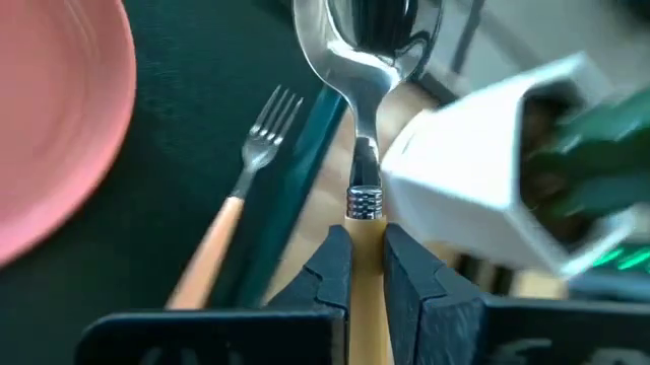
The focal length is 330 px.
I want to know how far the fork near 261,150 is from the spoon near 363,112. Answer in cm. Around 17.1 cm.
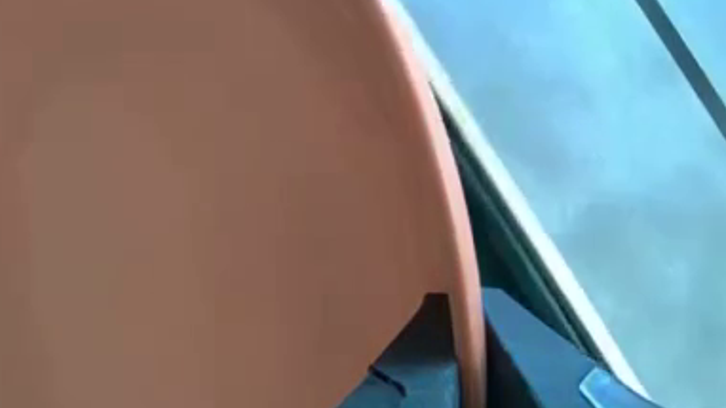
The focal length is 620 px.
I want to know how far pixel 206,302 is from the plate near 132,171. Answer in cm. Around 3.9 cm.
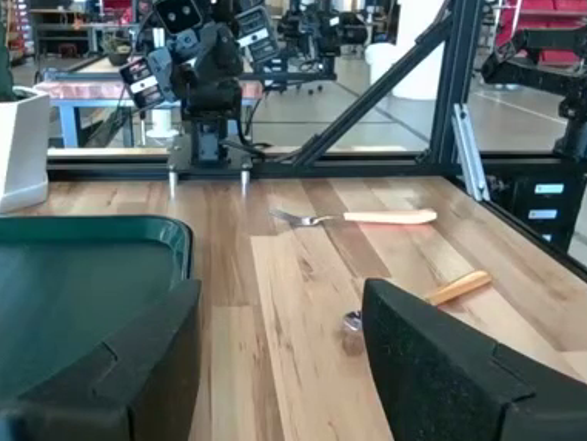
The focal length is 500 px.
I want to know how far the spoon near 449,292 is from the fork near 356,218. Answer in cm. Around 19.0 cm.
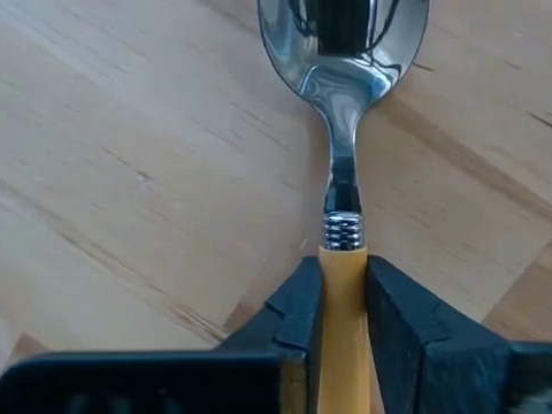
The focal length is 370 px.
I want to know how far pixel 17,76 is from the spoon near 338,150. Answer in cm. Around 9.4 cm.
